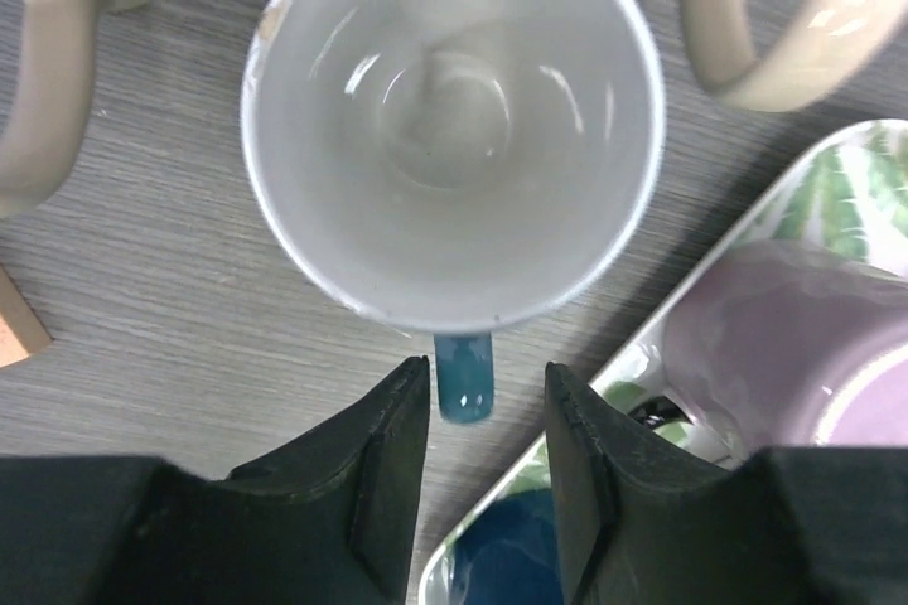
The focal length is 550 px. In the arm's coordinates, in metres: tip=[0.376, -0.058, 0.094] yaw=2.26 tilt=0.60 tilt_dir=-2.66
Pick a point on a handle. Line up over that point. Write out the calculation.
Handle: at (462, 352)
Where the gripper would land: (485, 371)
Error right in the picture ≈ -0.007 m
Error up in the picture ≈ 0.010 m
Picture right, in the arm's axes = (cos(yaw), sin(yaw)) = (cos(2.26), sin(2.26)) = (-0.636, 0.772)
Picture up, in the arm's axes = (-sin(yaw), cos(yaw)) = (-0.772, -0.636)
Move = error right · picture right + error up · picture up = -0.007 · (-0.636, 0.772) + 0.010 · (-0.772, -0.636) = (-0.003, -0.012) m
New position = tip + move = (0.376, -0.058) + (-0.003, -0.012) = (0.373, -0.070) m
Distance to move = √((-0.003)² + (-0.012)²) = 0.012 m
Lined up already (within 0.02 m)? 0.012 < 0.02, so yes
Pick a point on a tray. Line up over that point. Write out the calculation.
Tray: at (878, 195)
Where the gripper would land: (485, 371)
Error right in the picture ≈ 0.175 m
Error up in the picture ≈ 0.039 m
Picture right, in the arm's axes = (cos(yaw), sin(yaw)) = (cos(2.26), sin(2.26)) = (-0.636, 0.772)
Picture up, in the arm's axes = (-sin(yaw), cos(yaw)) = (-0.772, -0.636)
Move = error right · picture right + error up · picture up = 0.175 · (-0.636, 0.772) + 0.039 · (-0.772, -0.636) = (-0.141, 0.110) m
New position = tip + move = (0.376, -0.058) + (-0.141, 0.110) = (0.235, 0.052) m
Distance to move = √((-0.141)² + 0.110²) = 0.179 m
Lined up already (within 0.02 m)? 0.179 ≥ 0.02, so no
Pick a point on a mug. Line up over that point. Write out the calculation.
Mug: at (455, 120)
Where the gripper would land: (485, 371)
Error right in the picture ≈ -0.002 m
Error up in the picture ≈ 0.067 m
Picture right, in the arm's axes = (cos(yaw), sin(yaw)) = (cos(2.26), sin(2.26)) = (-0.636, 0.772)
Picture up, in the arm's axes = (-sin(yaw), cos(yaw)) = (-0.772, -0.636)
Move = error right · picture right + error up · picture up = -0.002 · (-0.636, 0.772) + 0.067 · (-0.772, -0.636) = (-0.050, -0.044) m
New position = tip + move = (0.376, -0.058) + (-0.050, -0.044) = (0.326, -0.102) m
Distance to move = √((-0.050)² + (-0.044)²) = 0.067 m
Lined up already (within 0.02 m)? 0.067 ≥ 0.02, so no
